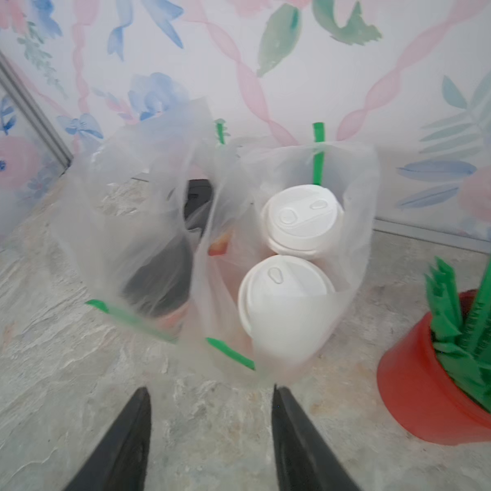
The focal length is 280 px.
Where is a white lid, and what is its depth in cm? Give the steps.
Position in the image: (303, 212)
Edge pixels: (300, 185), (306, 251)
Span in the image = √((306 - 300)² + (251 - 185)²) = 66 px
Real span ≈ 7.1 cm
Depth = focal length · real span / span in the image = 280 · 7.1 / 66 = 30.1 cm
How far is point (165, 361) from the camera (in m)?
0.421
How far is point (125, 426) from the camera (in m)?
0.076
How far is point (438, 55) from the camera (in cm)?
30.6
